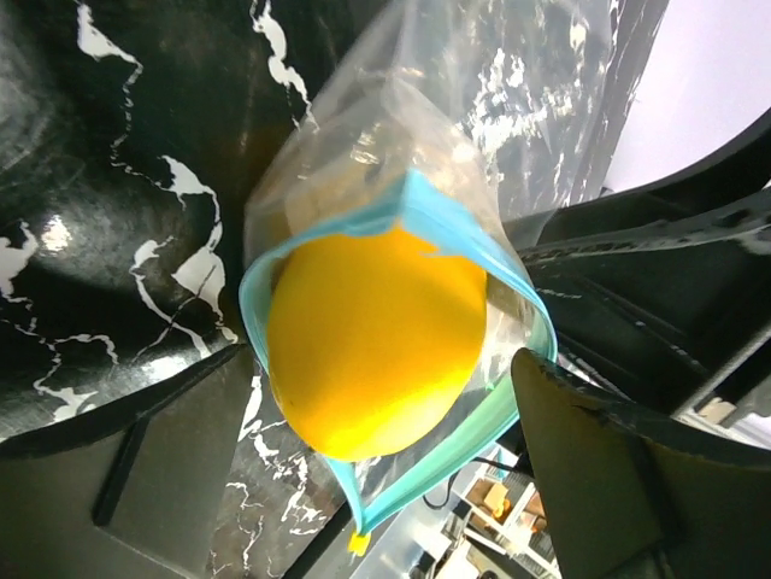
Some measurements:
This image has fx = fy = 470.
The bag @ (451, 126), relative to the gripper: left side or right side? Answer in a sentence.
To center on the bag @ (451, 126), the arm must translate right.
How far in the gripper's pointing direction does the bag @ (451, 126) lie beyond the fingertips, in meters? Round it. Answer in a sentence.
Counting only the direction the gripper points, the bag @ (451, 126) is ahead of the jaw tips by 0.10 meters.
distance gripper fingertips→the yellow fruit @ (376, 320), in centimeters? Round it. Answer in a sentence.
The yellow fruit @ (376, 320) lies roughly 3 centimeters from the fingertips.
